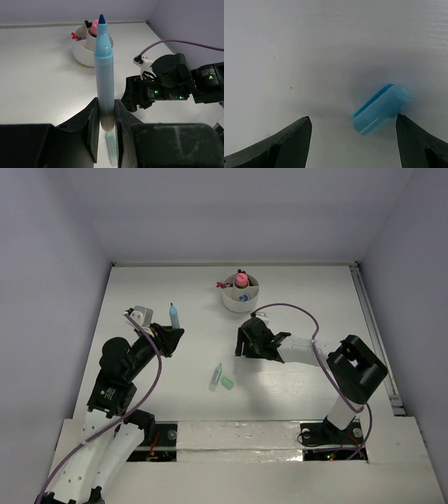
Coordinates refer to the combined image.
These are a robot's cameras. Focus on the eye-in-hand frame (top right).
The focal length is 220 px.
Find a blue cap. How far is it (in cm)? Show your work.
Position in the image: (381, 109)
Edge pixels: (371, 98), (389, 119)
Apparent size = √((389 - 371)² + (119 - 98)²) = 28 px
True size ≈ 2.0 cm
Distance from the camera = focal length · true size / apparent size = 220 · 2.0 / 28 = 15.7 cm
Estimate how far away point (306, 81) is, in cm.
17.3
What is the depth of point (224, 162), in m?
0.076
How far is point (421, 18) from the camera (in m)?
0.137
